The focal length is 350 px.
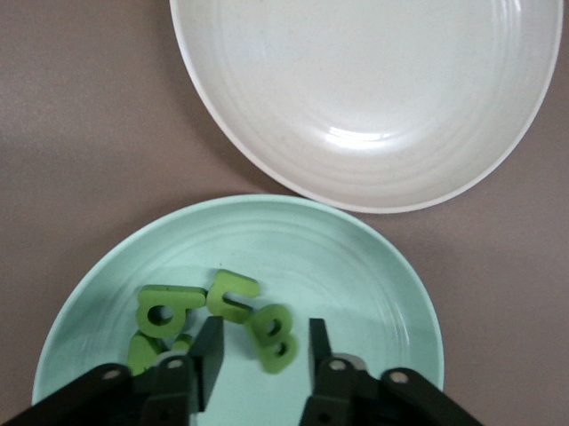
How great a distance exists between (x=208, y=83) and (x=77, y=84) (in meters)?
0.066

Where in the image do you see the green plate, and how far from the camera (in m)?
[356,265], 0.186 m

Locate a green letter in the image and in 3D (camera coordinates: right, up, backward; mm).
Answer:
(271, 335), at (-7, -54, -155)

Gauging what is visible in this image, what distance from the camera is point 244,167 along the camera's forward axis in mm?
181

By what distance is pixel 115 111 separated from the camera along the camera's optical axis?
16.7cm

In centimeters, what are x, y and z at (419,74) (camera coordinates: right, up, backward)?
(7.3, 7.9, -19.0)

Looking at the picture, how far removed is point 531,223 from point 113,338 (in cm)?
25.3

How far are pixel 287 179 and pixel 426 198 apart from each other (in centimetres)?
7.4

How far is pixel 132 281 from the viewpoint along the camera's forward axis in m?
0.166

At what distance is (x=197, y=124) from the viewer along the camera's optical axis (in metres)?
0.175

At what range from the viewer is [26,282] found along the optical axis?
167mm

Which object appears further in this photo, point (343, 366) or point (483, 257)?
point (483, 257)

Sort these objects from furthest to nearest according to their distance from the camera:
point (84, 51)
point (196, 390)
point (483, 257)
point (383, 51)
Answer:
point (483, 257)
point (383, 51)
point (84, 51)
point (196, 390)

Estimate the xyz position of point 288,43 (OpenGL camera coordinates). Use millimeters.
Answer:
(1, 89, -176)

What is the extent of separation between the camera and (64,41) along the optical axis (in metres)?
0.160

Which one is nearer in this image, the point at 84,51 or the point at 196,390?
the point at 196,390

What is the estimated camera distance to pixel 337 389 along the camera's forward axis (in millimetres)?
101

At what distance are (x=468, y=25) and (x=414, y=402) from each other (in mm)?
198

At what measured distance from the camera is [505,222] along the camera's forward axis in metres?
0.215
